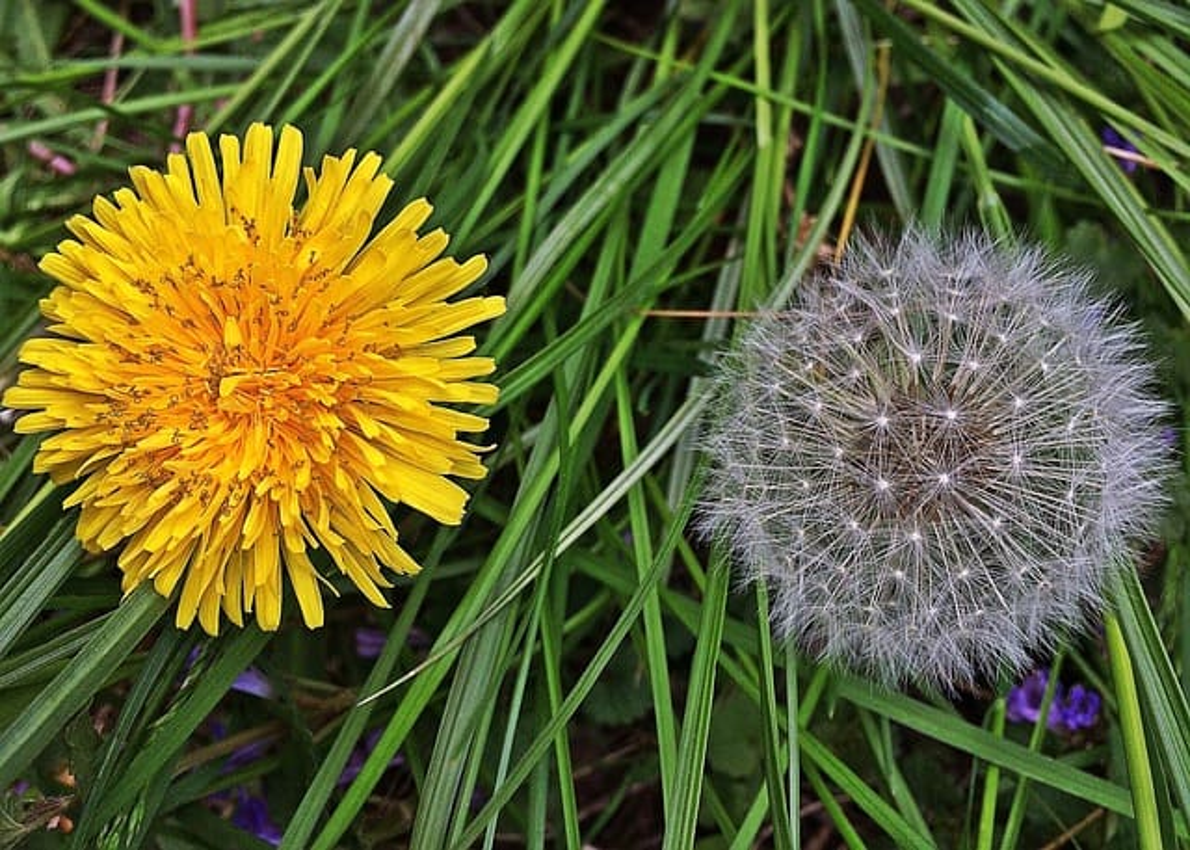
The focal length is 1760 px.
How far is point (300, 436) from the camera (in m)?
0.158
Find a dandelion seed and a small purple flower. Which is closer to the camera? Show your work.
Dandelion seed: at (952, 458), depth ≈ 16.6 cm
Small purple flower: at (1060, 709), depth ≈ 19.1 cm
Depths: 16.6 < 19.1
Closer to the camera: dandelion seed
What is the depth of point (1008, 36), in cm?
18.9
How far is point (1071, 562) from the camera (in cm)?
16.8
